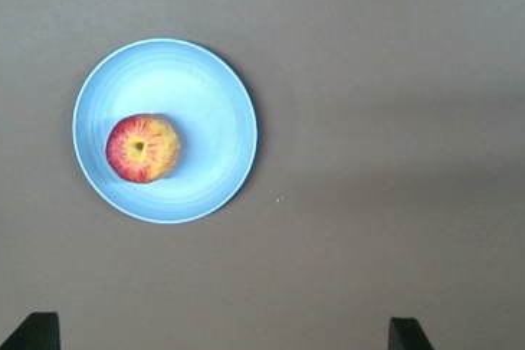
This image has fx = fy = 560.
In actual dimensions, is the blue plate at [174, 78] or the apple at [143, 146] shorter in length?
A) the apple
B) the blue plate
A
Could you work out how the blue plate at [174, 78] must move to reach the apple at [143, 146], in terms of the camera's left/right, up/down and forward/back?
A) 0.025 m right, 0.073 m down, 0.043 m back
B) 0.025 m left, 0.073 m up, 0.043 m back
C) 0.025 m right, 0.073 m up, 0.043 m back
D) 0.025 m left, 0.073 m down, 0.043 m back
D
